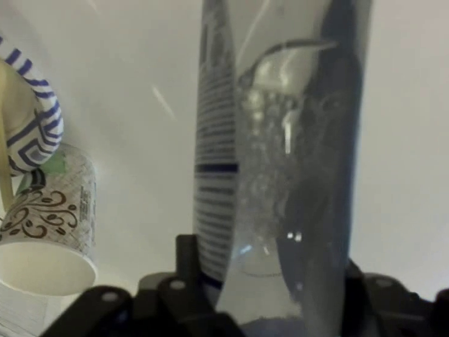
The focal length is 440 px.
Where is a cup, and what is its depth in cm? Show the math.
Location: (39, 262)
Edge pixels: (39, 168), (41, 294)
Size in pixels = √((41 − 39)² + (294 − 168)²) = 126 px
Physical size ≈ 10.8 cm
Depth = focal length × physical size / size in pixels = 440 × 10.8 / 126 = 37.7 cm
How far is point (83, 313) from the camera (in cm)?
11.1
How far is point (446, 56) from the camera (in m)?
0.320
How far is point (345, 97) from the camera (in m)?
0.121
